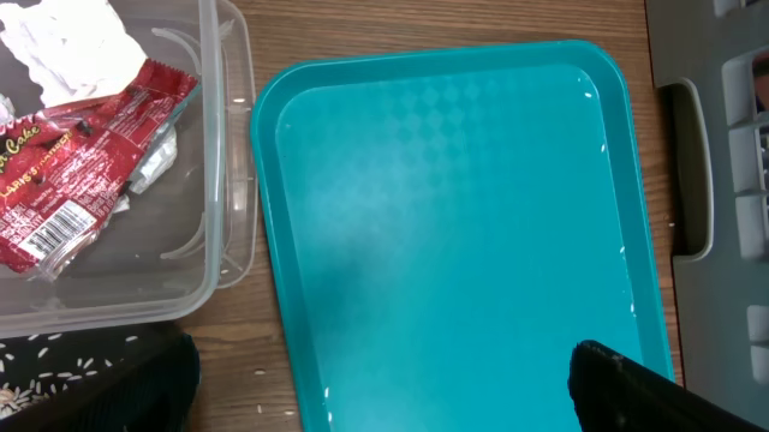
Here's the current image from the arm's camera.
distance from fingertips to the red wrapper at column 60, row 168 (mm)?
about 207 millimetres
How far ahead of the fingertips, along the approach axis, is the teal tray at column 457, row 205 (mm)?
about 200 millimetres
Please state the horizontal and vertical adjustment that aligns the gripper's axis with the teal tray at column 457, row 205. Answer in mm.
right 55 millimetres and down 51 millimetres
